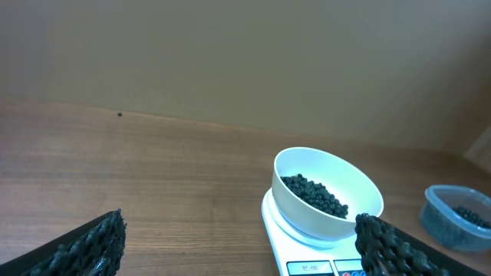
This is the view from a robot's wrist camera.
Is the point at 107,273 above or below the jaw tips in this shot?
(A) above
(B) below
(B)

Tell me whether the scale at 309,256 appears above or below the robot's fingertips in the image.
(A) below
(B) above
(A)

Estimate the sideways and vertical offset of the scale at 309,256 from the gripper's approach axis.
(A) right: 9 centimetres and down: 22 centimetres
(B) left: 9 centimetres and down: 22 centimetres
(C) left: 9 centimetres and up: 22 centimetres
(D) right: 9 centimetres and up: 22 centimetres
(A)

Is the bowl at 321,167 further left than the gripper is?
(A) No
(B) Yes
(A)

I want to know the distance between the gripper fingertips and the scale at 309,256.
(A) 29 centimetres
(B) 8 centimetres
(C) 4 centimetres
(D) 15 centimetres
(A)

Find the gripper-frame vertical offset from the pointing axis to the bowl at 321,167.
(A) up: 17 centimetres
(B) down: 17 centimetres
(B)

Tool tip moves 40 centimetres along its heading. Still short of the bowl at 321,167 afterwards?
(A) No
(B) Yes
(A)

